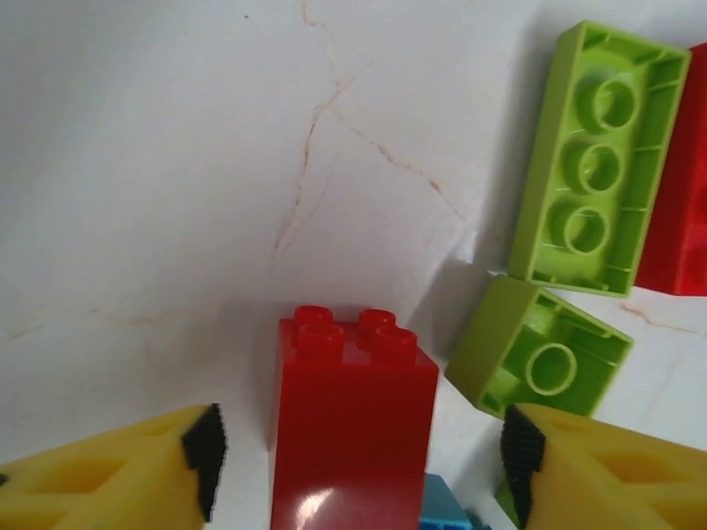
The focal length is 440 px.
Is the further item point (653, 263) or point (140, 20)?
point (653, 263)

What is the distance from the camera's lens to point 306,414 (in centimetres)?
8.4

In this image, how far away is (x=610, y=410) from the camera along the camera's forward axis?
0.447 feet

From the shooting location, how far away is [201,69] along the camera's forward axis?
99 millimetres

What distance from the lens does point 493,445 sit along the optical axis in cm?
13.0

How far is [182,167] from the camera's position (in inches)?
3.99

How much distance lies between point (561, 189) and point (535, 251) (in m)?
0.020

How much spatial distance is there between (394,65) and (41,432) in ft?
0.408

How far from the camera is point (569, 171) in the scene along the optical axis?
11.1 cm

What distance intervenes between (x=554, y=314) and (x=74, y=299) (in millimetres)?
120

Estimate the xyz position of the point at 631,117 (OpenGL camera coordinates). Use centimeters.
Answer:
(7.0, 3.7, -10.8)

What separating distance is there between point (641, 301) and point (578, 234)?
0.124ft

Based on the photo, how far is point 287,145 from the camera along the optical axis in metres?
0.105

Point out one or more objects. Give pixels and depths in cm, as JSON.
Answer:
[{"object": "red brick", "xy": [351, 419], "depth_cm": 8.6}]

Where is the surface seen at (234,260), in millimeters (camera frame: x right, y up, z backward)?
(-29, 1, -107)

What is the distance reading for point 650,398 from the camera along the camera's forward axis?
0.139m

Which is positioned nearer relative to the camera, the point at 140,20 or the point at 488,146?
the point at 140,20
